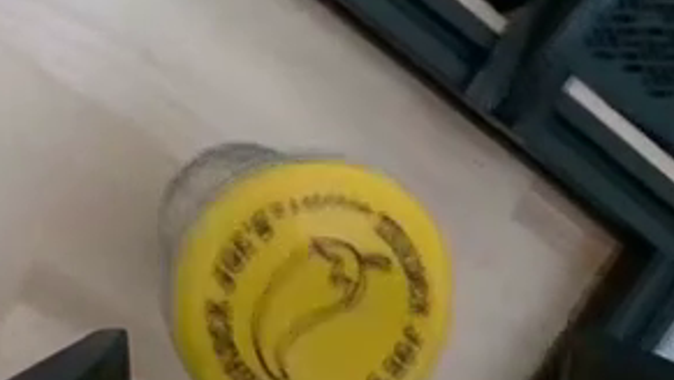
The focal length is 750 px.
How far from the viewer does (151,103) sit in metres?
0.217

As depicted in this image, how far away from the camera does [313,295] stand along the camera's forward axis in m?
0.124

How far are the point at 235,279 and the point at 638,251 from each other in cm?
17.4

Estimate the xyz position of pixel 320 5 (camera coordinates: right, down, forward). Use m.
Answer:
(-0.006, -0.055, 0.228)

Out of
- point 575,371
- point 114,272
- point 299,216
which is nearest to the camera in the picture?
point 575,371

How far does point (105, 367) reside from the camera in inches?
3.53

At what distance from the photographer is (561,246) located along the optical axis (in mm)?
253

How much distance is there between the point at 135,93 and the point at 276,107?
4.2cm

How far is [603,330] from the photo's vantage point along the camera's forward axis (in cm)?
24.6

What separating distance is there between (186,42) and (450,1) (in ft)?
0.253

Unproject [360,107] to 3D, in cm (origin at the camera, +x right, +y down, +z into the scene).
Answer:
(0.6, -2.5, 23.3)

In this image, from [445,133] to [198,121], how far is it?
0.255 feet

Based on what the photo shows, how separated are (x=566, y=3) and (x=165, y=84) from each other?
115mm

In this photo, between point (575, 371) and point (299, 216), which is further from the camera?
point (299, 216)

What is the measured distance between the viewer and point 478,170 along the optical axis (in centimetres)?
24.4

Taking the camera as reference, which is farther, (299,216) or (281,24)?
(281,24)

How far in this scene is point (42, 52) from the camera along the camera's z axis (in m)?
0.209

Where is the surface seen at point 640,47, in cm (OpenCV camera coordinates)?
(20.0, -9.4, 52.2)

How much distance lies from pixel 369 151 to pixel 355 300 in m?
0.113

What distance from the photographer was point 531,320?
252 millimetres

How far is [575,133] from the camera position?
0.230 meters

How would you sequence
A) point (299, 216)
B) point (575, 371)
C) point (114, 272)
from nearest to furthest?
point (575, 371) < point (299, 216) < point (114, 272)
